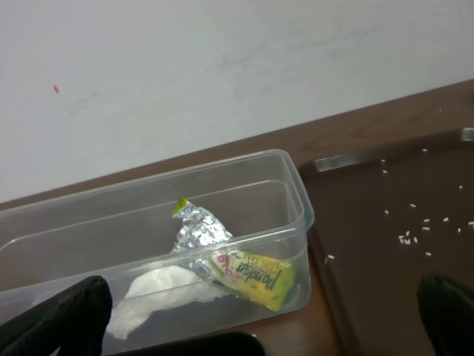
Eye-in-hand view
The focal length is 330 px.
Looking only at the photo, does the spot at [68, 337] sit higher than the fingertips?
No.
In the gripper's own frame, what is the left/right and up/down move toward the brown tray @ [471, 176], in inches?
The gripper should go 9.7 in right and 4.0 in down.
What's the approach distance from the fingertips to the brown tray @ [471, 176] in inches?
Approximately 11.0 in.
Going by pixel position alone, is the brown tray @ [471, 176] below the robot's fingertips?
No.
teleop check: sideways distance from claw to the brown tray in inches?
Maybe 9.7 in right.
